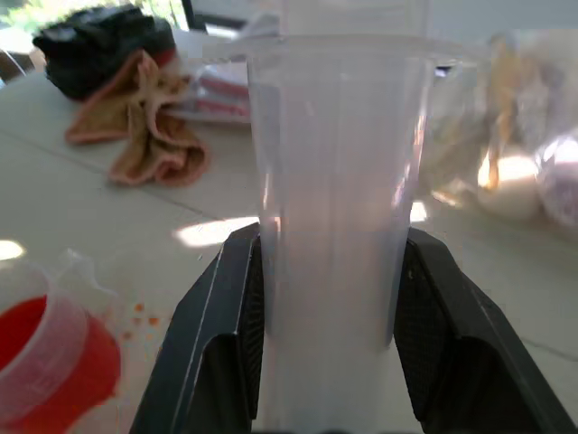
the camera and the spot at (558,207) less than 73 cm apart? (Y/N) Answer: Y.
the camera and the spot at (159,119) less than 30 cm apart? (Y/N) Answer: N.
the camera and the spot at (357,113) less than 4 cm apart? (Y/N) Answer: N.
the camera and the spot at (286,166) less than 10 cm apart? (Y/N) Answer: Y.
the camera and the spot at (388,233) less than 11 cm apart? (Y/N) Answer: Y.
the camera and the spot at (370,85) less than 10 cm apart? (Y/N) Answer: Y.
